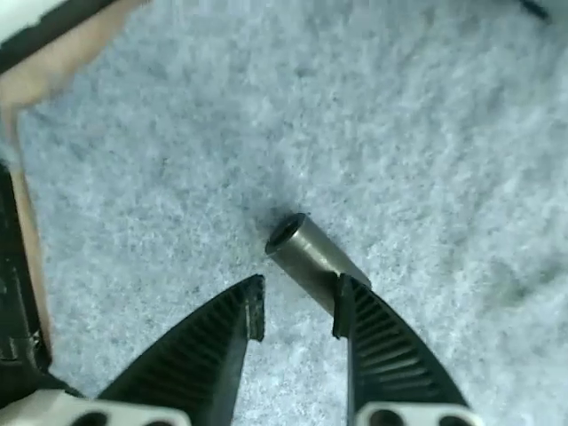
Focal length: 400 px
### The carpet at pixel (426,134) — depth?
4.8 inches

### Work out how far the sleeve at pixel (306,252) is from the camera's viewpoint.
4.7 inches

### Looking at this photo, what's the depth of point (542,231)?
5.3 inches

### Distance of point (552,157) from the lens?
5.0 inches

